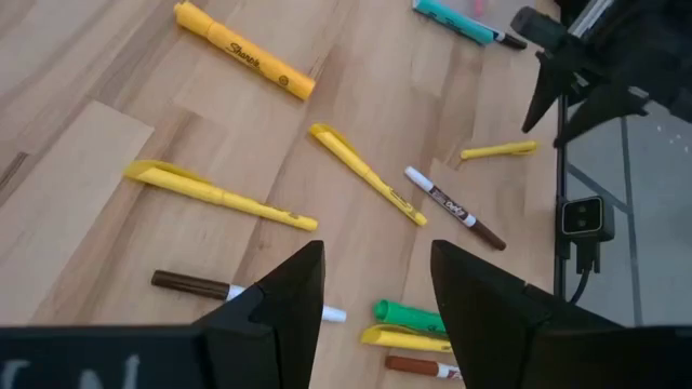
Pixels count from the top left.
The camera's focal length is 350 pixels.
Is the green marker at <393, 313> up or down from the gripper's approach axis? Down.
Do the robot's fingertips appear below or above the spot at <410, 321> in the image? Above.
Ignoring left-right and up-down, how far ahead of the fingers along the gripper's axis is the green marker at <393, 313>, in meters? 0.134 m.
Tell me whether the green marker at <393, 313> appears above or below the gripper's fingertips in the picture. Below.
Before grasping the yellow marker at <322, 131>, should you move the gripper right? No.
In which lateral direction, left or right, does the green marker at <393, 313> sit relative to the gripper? Right.
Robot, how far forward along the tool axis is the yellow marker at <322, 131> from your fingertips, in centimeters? 20.4 cm.
